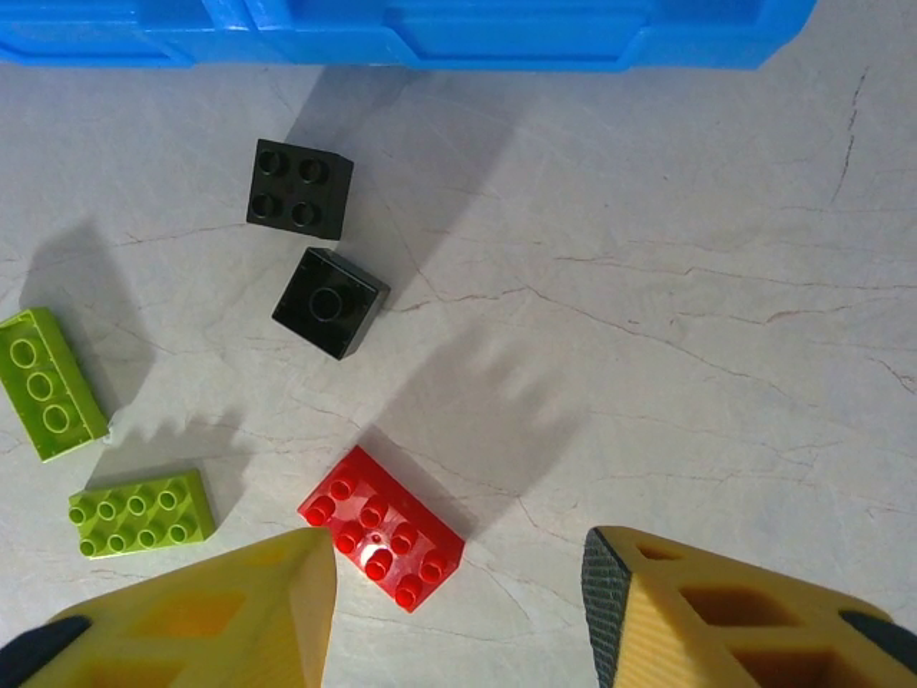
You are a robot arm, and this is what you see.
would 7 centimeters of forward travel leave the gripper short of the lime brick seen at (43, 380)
Yes
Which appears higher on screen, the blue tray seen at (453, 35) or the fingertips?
The blue tray seen at (453, 35)
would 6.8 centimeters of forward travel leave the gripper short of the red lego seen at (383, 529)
Yes
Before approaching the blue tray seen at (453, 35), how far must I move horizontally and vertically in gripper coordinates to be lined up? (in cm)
0.2 centimeters to the left, 8.2 centimeters up
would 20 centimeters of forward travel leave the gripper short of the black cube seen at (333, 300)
No
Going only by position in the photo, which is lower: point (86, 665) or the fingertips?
Point (86, 665)
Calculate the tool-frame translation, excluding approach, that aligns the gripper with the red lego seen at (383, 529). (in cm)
2.9 centimeters to the left, 9.3 centimeters down
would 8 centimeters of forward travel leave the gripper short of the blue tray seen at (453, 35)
Yes
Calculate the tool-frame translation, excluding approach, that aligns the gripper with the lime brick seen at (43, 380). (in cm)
18.8 centimeters to the left, 5.3 centimeters down
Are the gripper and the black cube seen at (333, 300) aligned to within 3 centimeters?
No
